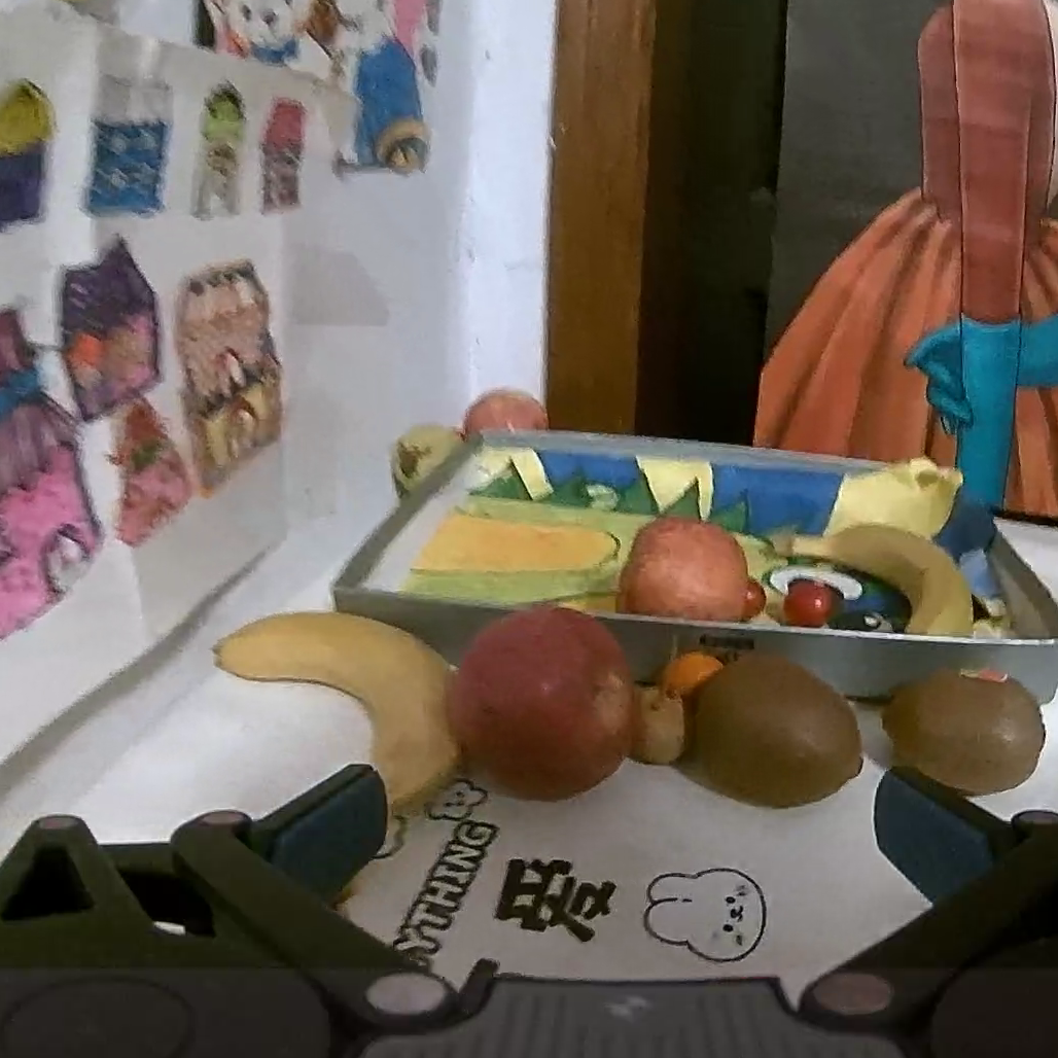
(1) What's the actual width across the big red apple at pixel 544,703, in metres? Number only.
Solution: 0.065
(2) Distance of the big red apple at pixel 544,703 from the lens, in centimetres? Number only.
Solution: 24.6
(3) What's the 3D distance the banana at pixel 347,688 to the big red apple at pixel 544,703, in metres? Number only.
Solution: 0.117
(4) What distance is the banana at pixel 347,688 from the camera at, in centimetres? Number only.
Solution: 31.4
